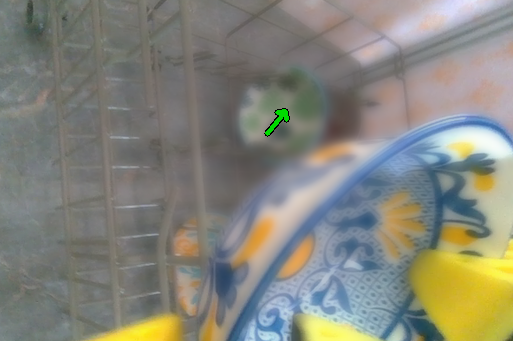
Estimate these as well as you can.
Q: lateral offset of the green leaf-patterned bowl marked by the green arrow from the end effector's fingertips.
6.7 centimetres to the right

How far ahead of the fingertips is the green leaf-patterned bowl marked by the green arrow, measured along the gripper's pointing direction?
about 42.6 centimetres

